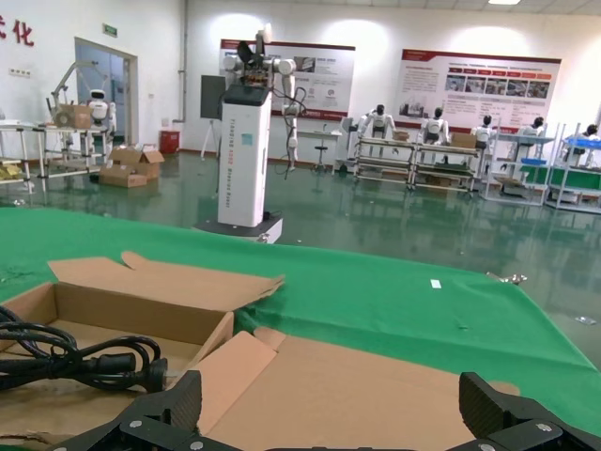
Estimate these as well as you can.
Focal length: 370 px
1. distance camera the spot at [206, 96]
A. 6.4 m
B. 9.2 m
A
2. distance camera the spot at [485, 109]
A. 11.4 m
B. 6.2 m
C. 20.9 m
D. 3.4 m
B
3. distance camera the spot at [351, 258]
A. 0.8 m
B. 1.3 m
A
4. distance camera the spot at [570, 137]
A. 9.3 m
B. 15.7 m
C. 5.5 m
C
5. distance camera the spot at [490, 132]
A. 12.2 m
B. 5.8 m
B
